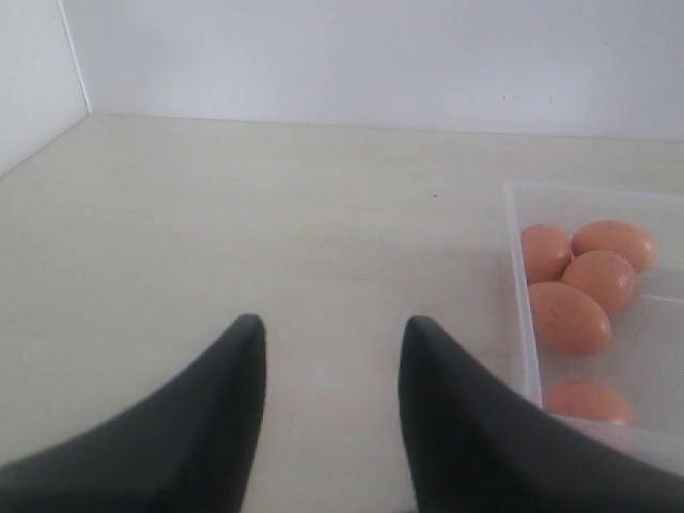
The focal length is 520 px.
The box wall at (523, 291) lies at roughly 30.3 cm from the camera.
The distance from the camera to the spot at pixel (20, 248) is 47.2 cm.
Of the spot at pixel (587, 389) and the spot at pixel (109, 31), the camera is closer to the spot at pixel (587, 389).
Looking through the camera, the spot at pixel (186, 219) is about 51.1 cm away.
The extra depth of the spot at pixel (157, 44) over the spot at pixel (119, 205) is 13.6 cm.
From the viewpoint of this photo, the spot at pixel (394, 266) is 44.2 cm away.
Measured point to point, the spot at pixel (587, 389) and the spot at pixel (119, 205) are 44.9 cm apart.
